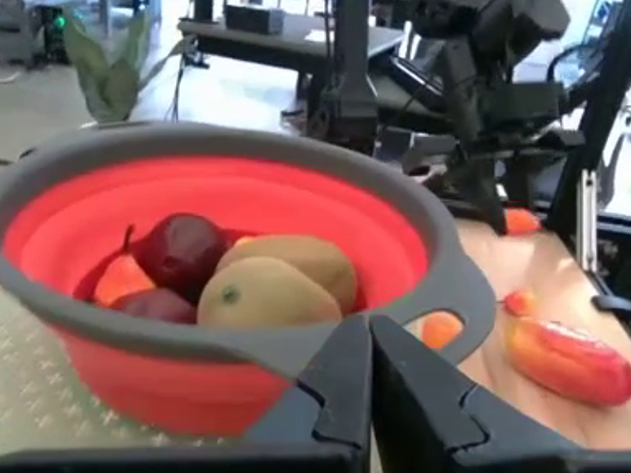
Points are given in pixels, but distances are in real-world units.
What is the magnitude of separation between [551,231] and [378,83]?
638mm

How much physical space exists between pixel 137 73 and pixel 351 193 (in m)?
0.526

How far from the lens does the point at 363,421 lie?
0.065 metres

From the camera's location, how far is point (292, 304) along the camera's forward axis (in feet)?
0.648

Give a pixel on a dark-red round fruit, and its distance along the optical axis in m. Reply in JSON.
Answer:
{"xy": [178, 248], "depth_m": 0.269}

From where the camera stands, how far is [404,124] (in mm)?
1166

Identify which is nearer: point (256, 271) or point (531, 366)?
point (256, 271)

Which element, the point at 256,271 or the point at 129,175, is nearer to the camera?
the point at 256,271

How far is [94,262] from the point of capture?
26.7 cm

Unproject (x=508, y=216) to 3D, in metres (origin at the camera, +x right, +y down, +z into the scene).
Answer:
(0.184, -0.019, 0.510)

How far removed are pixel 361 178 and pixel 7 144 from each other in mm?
3266

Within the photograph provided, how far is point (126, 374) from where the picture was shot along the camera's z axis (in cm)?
18.5

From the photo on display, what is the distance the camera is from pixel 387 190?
283 millimetres

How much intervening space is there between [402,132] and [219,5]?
1.807 ft

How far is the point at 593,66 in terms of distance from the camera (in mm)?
730

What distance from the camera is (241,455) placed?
0.036 m

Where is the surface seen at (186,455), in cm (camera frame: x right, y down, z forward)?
(-0.9, 1.5, 3.6)
